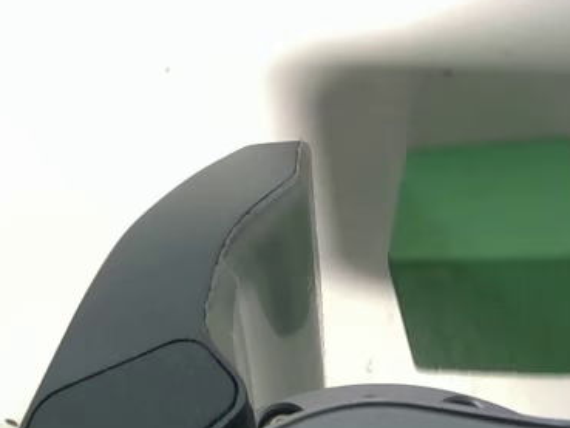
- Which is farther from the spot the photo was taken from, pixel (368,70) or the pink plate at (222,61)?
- not in view
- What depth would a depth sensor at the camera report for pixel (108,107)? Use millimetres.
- 173 mm
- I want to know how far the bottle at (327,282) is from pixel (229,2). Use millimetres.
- bottle not found
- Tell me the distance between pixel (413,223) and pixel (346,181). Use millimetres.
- 38 mm
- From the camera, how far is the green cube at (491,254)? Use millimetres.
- 121 mm
